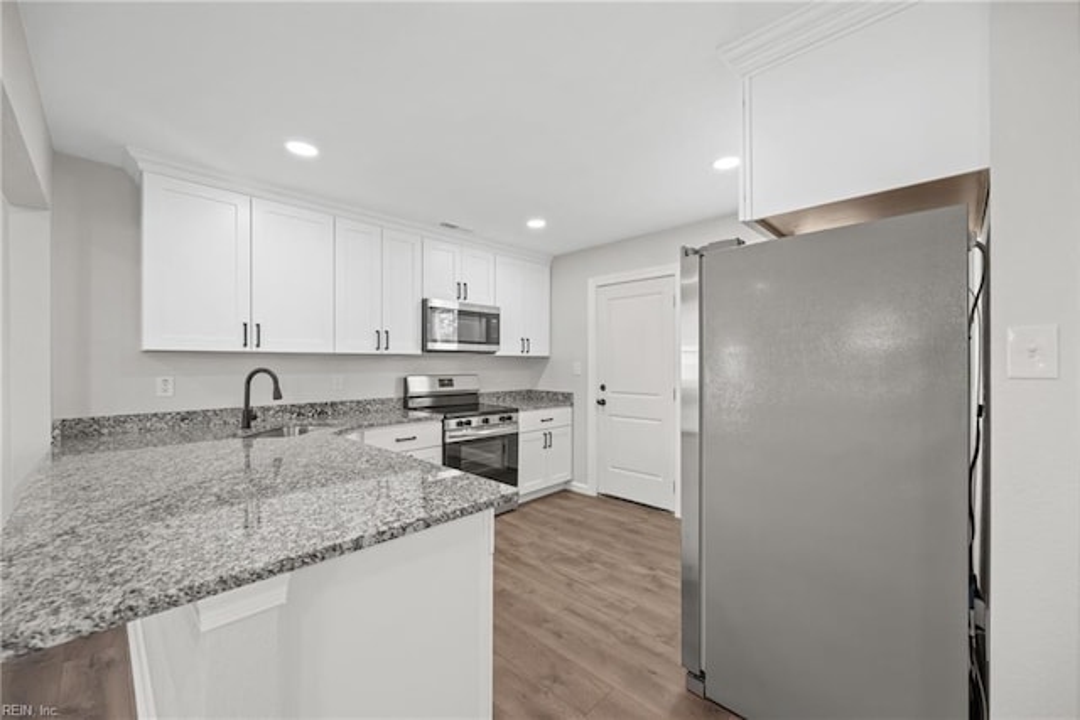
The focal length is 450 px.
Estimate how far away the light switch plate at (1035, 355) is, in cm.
107.2
